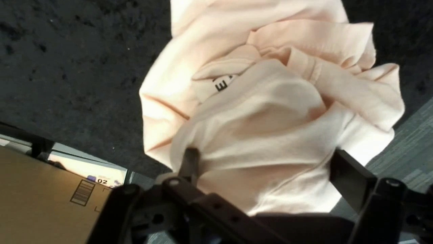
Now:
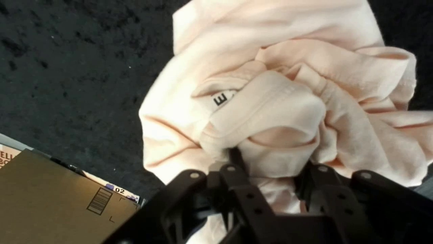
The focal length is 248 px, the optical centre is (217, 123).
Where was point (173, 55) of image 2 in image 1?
[171, 37]
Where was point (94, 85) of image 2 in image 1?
[94, 67]
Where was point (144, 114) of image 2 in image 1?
[144, 94]
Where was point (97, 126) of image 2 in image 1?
[96, 107]
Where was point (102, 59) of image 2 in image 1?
[101, 41]
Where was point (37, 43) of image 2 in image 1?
[35, 27]
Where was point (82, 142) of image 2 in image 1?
[80, 123]
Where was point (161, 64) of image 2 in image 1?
[159, 46]
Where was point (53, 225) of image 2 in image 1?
[36, 219]
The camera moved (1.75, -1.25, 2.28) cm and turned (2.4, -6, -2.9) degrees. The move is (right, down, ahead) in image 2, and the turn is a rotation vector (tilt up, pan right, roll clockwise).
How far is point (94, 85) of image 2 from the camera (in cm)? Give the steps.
In image 1: (94, 67)
Lens distortion: small
Corrected for the turn = (94, 67) rotated by (-2.4, 6, 2.9) degrees = (128, 75)
Disparity in x = 128 - 94 = 34 px
Pixels from centre = 128 - 217 = -89 px
Depth = (focal length * move right - pixels from centre * move ahead) / disparity = (248 * 1.75 - (-89) * 2.28) / 34 = (434 - (-202.92)) / 34 = 636.92 / 34 = 18.7 cm
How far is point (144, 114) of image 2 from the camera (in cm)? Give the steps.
In image 1: (144, 94)
Lens distortion: small
Corrected for the turn = (144, 94) rotated by (-2.4, 6, 2.9) degrees = (173, 102)
Disparity in x = 173 - 144 = 29 px
Pixels from centre = 173 - 217 = -44 px
Depth = (focal length * move right - pixels from centre * move ahead) / disparity = (248 * 1.75 - (-44) * 2.28) / 29 = (434 - (-100.32)) / 29 = 534.32 / 29 = 18.4 cm
